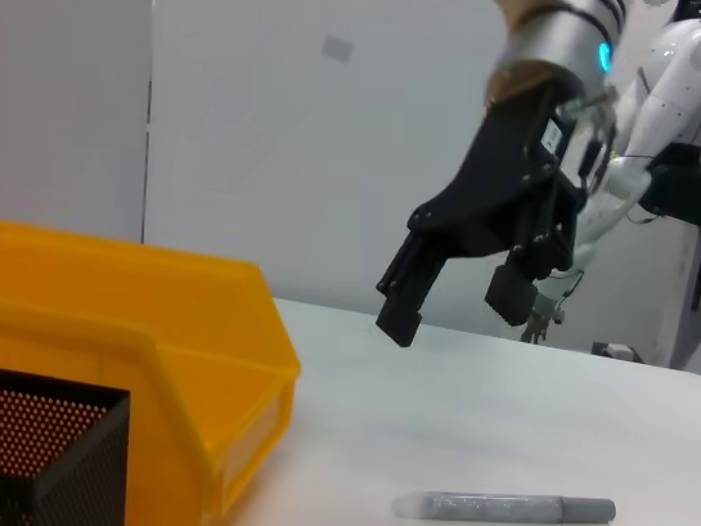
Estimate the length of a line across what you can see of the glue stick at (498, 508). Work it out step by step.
True size ≈ 12.8 cm
Edge pixels: (392, 505), (615, 512)
Size in the image = √((615 − 392)² + (512 − 505)²) = 223 px
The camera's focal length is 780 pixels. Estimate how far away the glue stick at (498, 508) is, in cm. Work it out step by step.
Distance = focal length × true size ÷ size in the image = 780 × 12.8 ÷ 223 = 44.8 cm
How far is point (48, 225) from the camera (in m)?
0.702
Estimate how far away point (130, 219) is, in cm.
85.5
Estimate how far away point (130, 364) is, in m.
0.352
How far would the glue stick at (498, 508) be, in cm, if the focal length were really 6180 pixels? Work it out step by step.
Distance = focal length × true size ÷ size in the image = 6180 × 12.8 ÷ 223 = 354.7 cm
